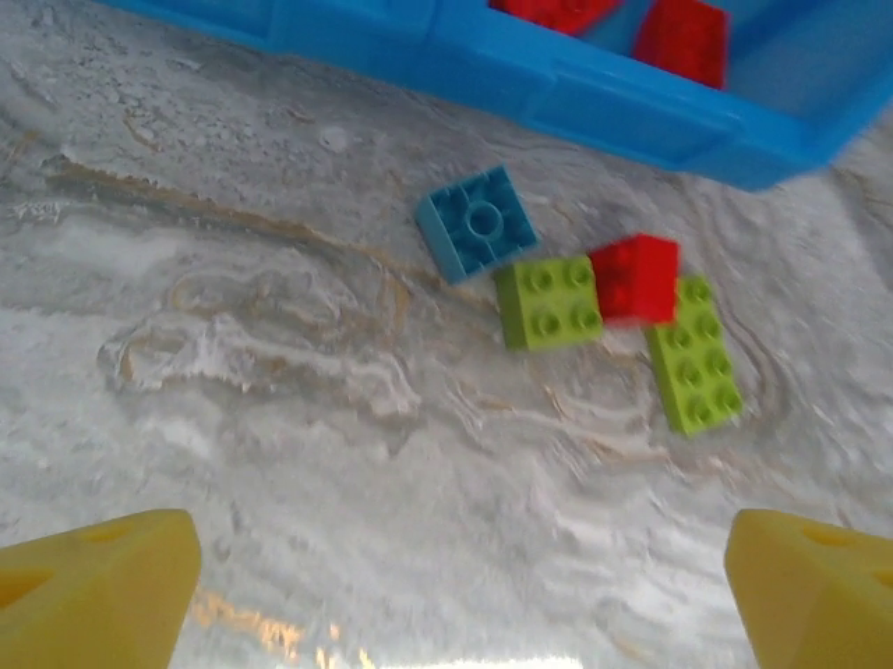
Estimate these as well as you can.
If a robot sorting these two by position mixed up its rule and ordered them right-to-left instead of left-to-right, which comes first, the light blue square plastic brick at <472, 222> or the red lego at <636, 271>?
The red lego.
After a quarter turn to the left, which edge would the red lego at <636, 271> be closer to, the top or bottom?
Top.
